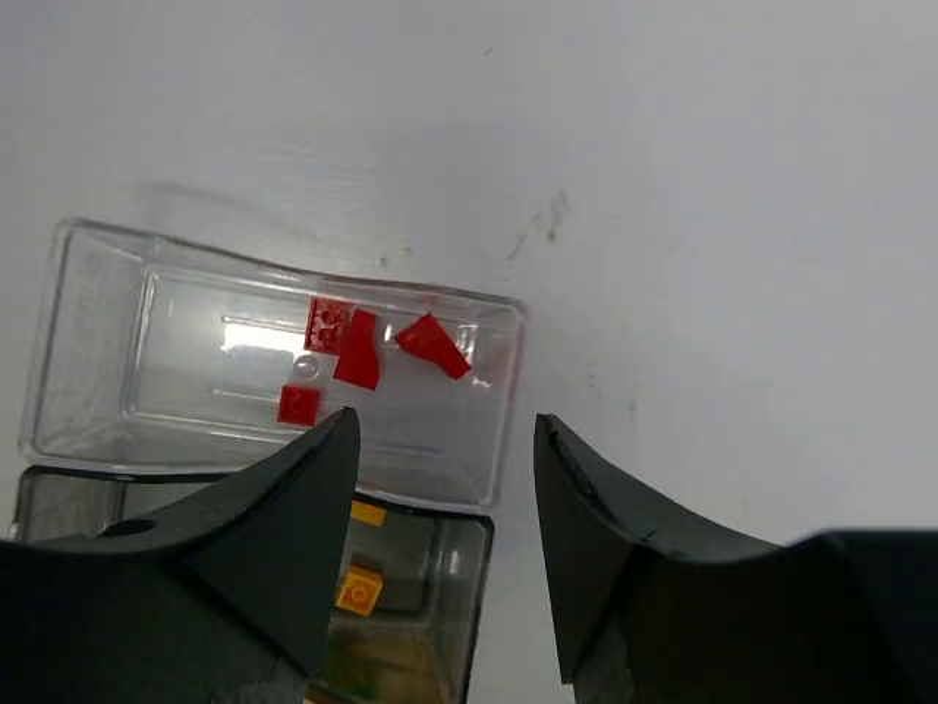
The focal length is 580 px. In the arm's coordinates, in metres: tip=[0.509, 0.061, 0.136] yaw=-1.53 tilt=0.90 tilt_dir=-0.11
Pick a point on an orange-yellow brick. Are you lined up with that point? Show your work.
Orange-yellow brick: at (359, 591)
Where the gripper would land if lowered straight down: (409, 394)
Offset right in the picture: about -0.022 m
Offset up in the picture: about -0.089 m
Picture right, in the arm's axes = (cos(yaw), sin(yaw)) = (cos(-1.53), sin(-1.53)) = (0.041, -0.999)
Picture up, in the arm's axes = (-sin(yaw), cos(yaw)) = (0.999, 0.041)
Move = offset right * picture right + offset up * picture up = -0.022 * (0.041, -0.999) + (-0.089) * (0.999, 0.041) = (-0.090, 0.018) m
Target = tip + move = (0.509, 0.061) + (-0.090, 0.018) = (0.419, 0.079) m
Distance to move = sqrt((-0.090)^2 + 0.018^2) = 0.092 m
Lined up (within 0.02 m)? 0.092 >= 0.02, so no
